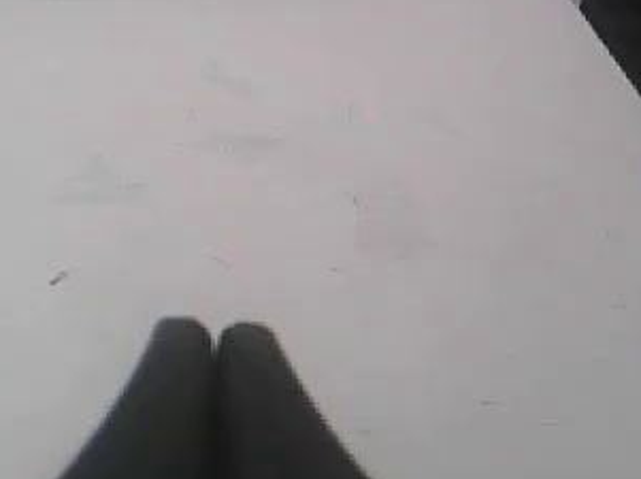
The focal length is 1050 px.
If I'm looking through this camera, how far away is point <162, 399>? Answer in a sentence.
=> In camera coordinates, point <162, 399> has a depth of 97 mm.
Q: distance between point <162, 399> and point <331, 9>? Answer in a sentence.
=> The distance of point <162, 399> from point <331, 9> is about 433 mm.
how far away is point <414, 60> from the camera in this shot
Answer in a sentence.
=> The range from the camera to point <414, 60> is 485 mm.
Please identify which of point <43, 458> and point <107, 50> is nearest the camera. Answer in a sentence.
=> In this photo, of point <43, 458> and point <107, 50>, the one closer to the camera is point <43, 458>.
